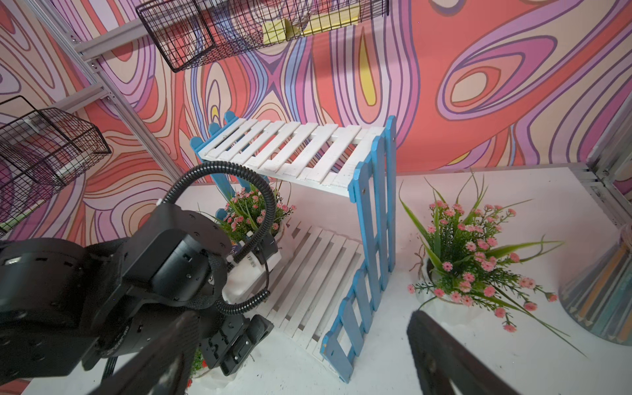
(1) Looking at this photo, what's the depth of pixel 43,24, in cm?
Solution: I'd say 55.7 centimeters.
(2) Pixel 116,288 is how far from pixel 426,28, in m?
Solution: Estimated: 0.578 meters.
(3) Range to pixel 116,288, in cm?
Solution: About 16.1 centimeters from the camera.
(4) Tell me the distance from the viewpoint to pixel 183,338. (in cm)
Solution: Maybe 8.4 centimeters.
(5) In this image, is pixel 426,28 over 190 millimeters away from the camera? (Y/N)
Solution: Y.
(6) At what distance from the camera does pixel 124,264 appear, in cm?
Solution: Close to 17.4 centimeters.
